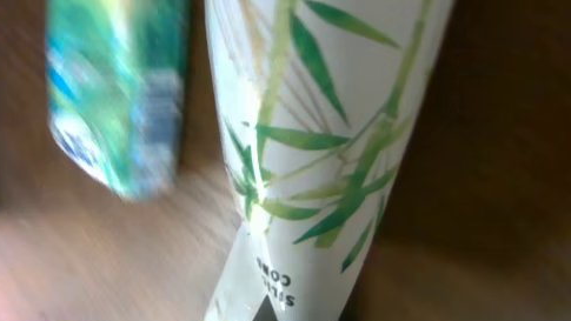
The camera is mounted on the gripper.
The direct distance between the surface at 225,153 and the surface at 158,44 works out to 4.4 cm.
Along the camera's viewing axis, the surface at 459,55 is 8.9 cm out.
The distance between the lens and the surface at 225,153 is 14.6 cm.
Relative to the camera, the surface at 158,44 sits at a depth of 13.3 cm.
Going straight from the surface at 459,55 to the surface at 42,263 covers 31.6 cm.
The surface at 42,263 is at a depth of 29.0 cm.
